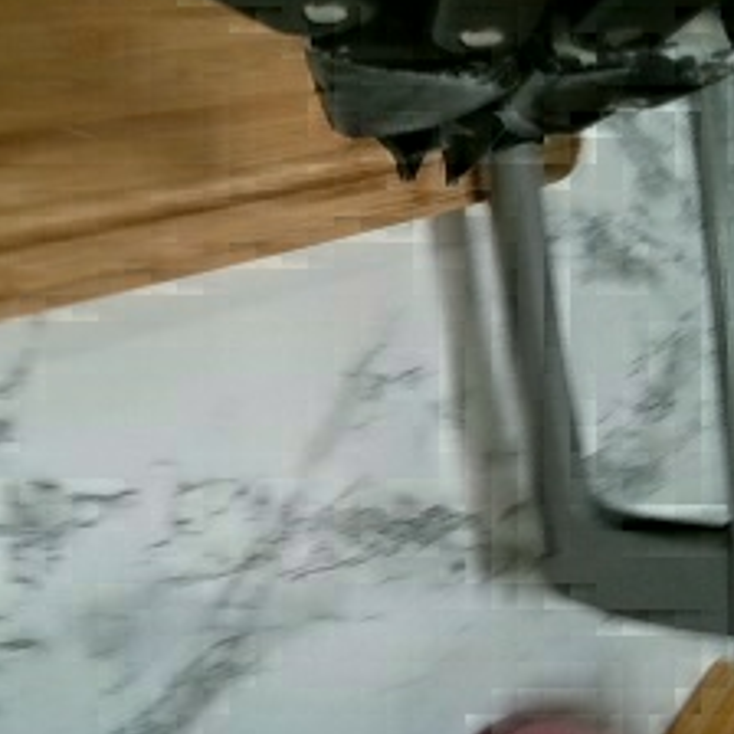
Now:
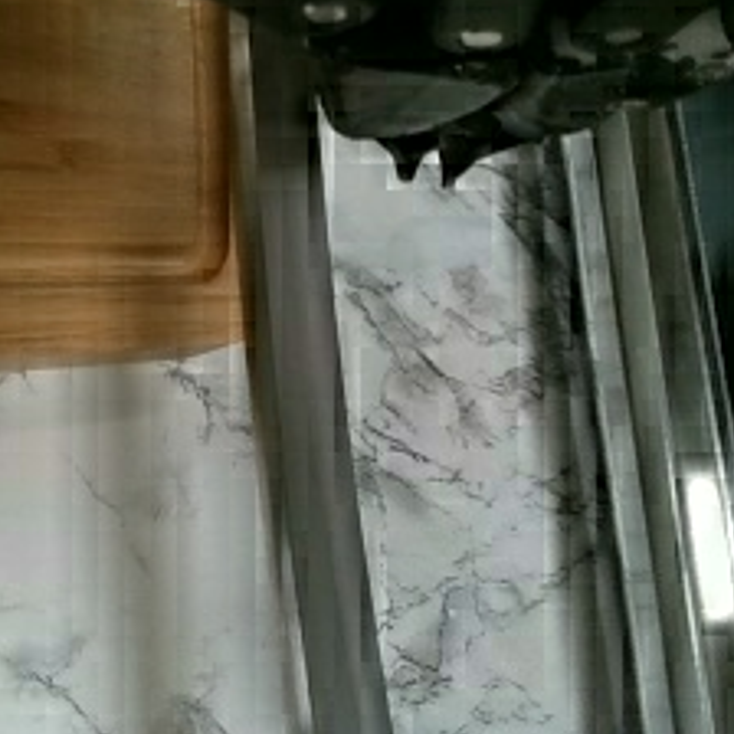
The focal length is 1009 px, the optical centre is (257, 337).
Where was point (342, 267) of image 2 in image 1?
hidden
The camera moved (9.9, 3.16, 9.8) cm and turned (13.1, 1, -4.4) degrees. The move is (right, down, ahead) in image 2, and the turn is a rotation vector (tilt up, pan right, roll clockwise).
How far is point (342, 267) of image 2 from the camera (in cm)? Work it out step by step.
Match in image 1: hidden, so can't triangulate
Depth by eye ≈ 29.2 cm
